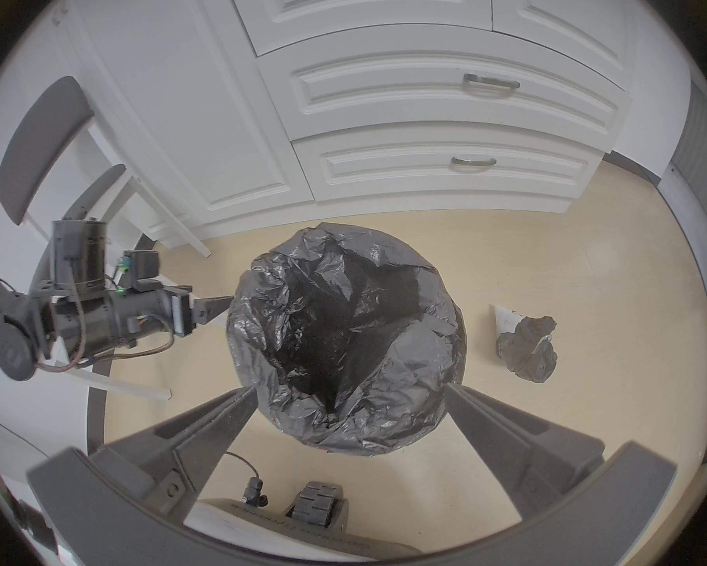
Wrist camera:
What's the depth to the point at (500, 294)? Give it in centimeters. around 40.6 centimeters
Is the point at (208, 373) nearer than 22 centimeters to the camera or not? no
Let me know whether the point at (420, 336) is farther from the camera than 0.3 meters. no
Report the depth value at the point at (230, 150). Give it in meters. around 0.377 meters
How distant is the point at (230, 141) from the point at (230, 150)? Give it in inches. around 1.0 inches
